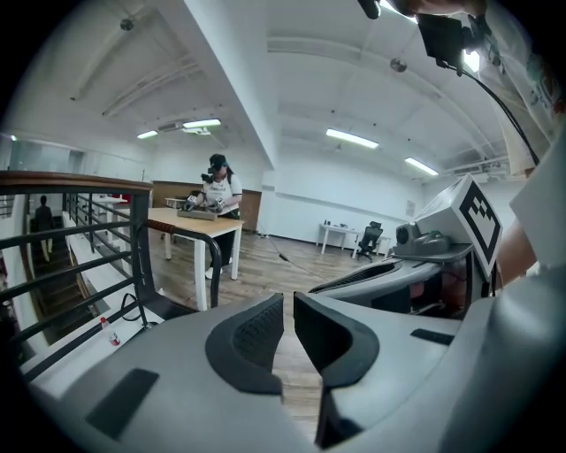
In the actual world, the spot at pixel (167,168) is how far from the spot at pixel (197,152) (m)? A rough figure will do. Number only.
Answer:
1.7
Which has the lower depth value, the spot at pixel (209,230) or the person at pixel (219,185)? Answer "N/A" if you can't see it.
Answer:
spot at pixel (209,230)
